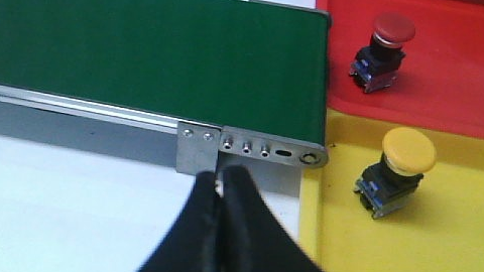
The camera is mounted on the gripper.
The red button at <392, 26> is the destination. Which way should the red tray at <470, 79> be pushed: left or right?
Left
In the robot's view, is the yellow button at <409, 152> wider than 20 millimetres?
Yes
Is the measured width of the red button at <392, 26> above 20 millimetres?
Yes
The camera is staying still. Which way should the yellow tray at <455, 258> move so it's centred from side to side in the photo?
Left
